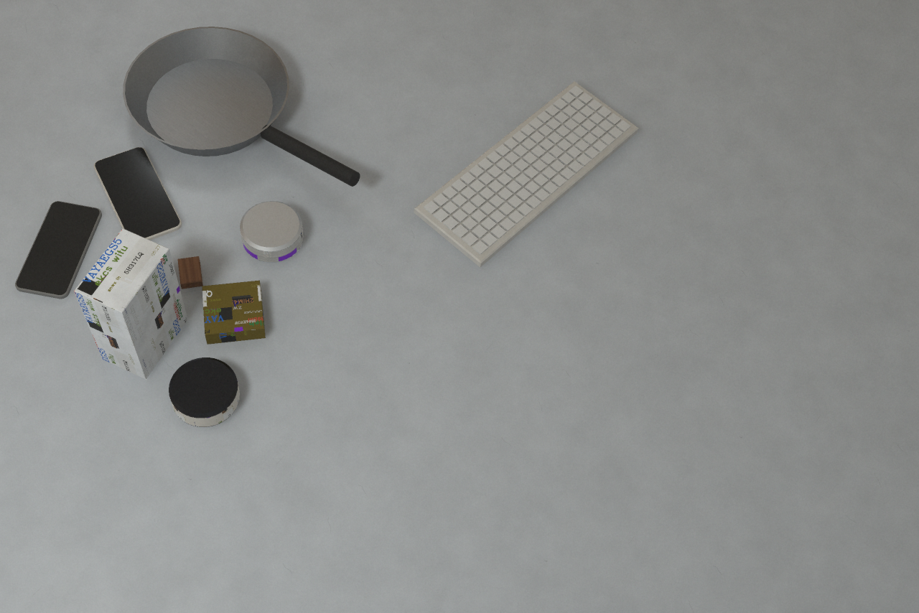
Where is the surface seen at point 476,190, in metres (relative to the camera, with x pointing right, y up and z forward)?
(0.024, 0.168, 1.588)

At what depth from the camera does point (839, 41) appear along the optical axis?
6.000 ft

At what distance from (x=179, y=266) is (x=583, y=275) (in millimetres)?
557

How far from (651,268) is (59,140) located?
87.6 cm

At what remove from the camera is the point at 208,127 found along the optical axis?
1.626 metres

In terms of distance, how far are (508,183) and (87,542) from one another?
0.751 meters

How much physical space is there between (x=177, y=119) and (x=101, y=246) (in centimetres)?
24.1

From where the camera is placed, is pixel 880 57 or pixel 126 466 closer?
pixel 126 466

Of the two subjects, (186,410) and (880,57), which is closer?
(186,410)

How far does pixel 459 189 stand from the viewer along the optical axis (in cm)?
158.7

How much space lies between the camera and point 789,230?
1.616 meters

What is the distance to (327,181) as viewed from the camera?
159.6 centimetres

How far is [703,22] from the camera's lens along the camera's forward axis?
182.7 cm

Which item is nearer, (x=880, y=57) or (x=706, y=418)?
(x=706, y=418)

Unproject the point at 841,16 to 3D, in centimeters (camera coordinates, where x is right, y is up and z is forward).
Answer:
(64.8, 49.2, 186.2)

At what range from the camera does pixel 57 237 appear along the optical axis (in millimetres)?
1501

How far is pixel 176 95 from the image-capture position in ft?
5.421
